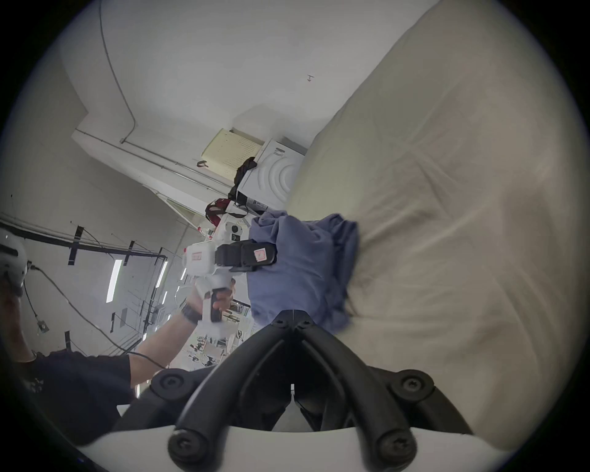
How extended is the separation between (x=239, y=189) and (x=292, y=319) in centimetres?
115.0

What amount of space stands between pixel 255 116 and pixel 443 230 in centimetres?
156.6

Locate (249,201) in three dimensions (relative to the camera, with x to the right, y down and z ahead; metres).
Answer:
(-0.323, -0.244, 1.188)

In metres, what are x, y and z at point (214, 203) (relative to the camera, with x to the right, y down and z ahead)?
(-0.542, -0.219, 1.074)

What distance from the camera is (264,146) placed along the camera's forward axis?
1244mm

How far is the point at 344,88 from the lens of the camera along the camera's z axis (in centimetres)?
76.7

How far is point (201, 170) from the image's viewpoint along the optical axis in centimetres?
186.7

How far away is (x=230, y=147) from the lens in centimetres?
135.4

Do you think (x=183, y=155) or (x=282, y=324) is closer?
(x=282, y=324)

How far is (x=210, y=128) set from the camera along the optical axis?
1.493 meters

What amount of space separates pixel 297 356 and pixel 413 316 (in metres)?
0.089

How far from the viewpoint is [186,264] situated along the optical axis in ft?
0.994

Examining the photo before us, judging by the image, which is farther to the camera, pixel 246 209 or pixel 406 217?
pixel 246 209

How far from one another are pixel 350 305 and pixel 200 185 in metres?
2.180

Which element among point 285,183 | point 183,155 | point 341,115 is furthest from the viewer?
point 183,155

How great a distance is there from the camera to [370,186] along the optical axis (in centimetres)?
23.7

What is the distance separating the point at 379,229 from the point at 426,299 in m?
0.101

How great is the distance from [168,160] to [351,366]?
2.640 m

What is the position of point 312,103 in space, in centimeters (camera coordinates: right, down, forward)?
(12.1, -90.4, 95.8)

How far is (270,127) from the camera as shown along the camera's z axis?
1311 millimetres

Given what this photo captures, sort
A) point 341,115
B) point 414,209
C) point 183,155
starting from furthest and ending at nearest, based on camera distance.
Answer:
point 183,155
point 341,115
point 414,209

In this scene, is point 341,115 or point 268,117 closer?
point 341,115

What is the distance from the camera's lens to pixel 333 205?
1.122ft
